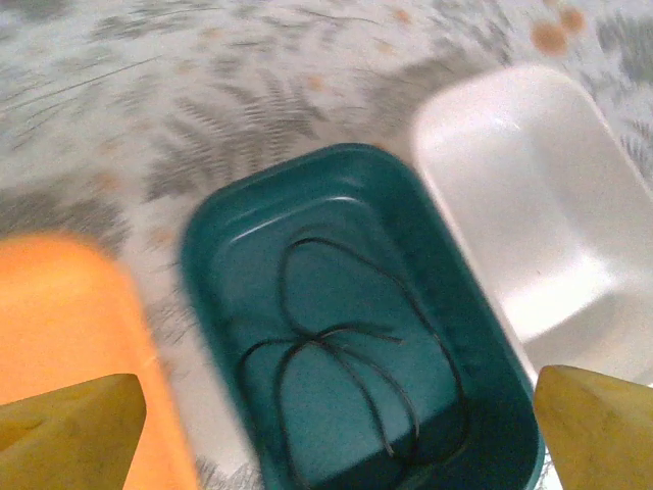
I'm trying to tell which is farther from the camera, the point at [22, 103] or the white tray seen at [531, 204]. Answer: The white tray seen at [531, 204] is further.
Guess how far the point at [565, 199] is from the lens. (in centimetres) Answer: That's 34.0 centimetres.
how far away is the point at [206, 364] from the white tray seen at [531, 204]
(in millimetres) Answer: ~296 millimetres
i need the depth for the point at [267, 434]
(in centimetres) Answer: About 26.1 centimetres.
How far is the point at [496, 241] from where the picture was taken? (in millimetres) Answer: 333 millimetres.
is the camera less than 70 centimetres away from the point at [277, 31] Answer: Yes.
